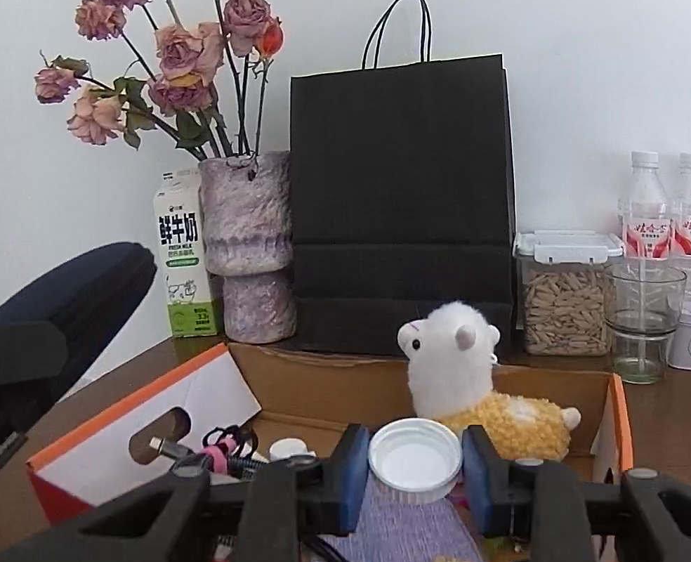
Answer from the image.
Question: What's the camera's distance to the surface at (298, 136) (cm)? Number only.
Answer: 59.4

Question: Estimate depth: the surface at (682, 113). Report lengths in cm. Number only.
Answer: 51.4

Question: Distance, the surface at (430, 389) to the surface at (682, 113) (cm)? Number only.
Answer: 48.3

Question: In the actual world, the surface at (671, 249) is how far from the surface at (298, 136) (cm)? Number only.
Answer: 45.3

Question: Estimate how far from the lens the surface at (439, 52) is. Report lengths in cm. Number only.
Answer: 61.2

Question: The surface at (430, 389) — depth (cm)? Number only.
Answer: 33.0

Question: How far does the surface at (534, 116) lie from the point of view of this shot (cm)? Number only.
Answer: 58.8

